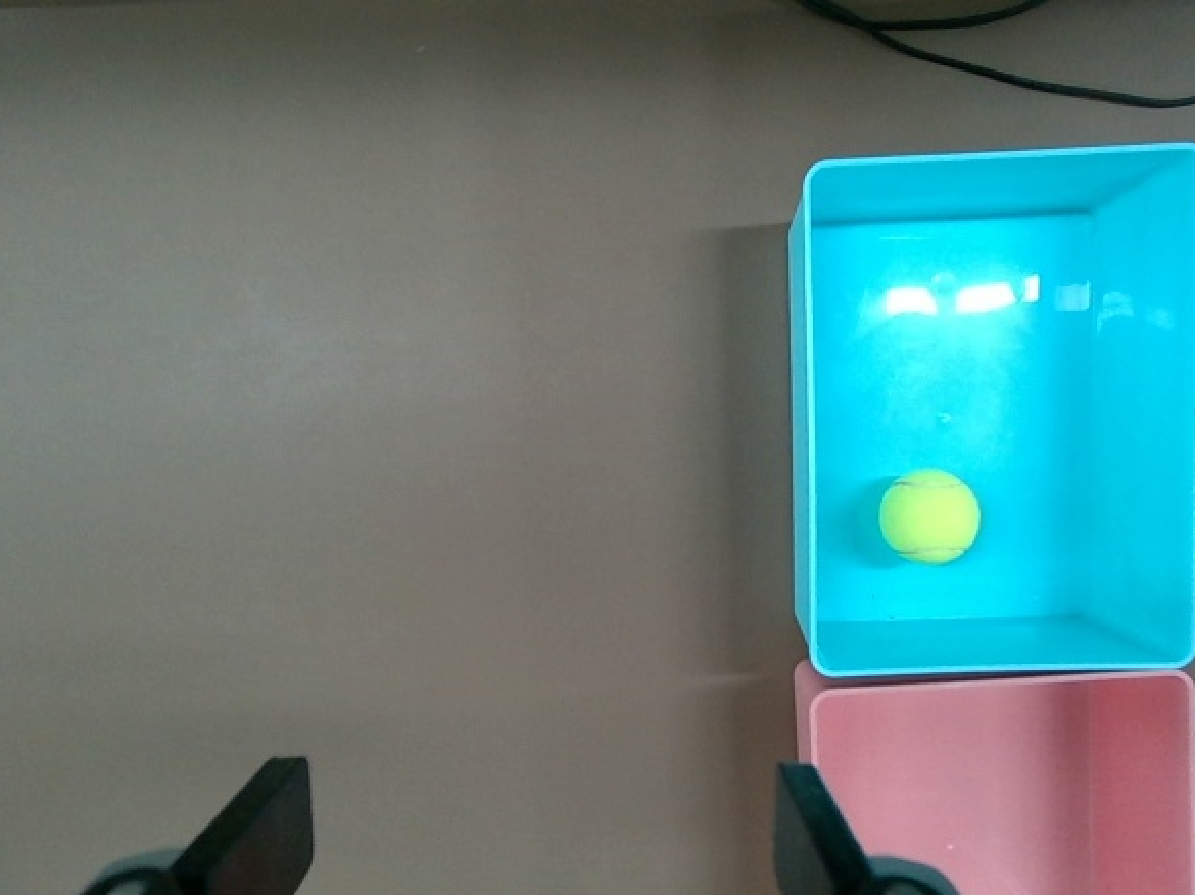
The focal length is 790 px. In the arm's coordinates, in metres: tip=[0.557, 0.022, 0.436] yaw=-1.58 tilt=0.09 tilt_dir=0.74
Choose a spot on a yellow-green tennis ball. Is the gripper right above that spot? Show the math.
Yellow-green tennis ball: at (930, 515)
Going straight down, the gripper lands at: (618, 543)
Gap right in the picture ~ 0.212 m
Gap up in the picture ~ 0.025 m
Picture right, in the arm's axes = (cos(yaw), sin(yaw)) = (cos(-1.58), sin(-1.58)) = (-0.009, -1.000)
Picture up, in the arm's axes = (-sin(yaw), cos(yaw)) = (1.000, -0.009)
Move = gap right * picture right + gap up * picture up = 0.212 * (-0.009, -1.000) + 0.025 * (1.000, -0.009) = (0.023, -0.212) m
Target = tip + move = (0.557, 0.022) + (0.023, -0.212) = (0.580, -0.190) m
Length of the move = sqrt(0.023**2 + (-0.212)**2) = 0.213 m
Lined up (within 0.02 m)? 0.213 >= 0.02, so no
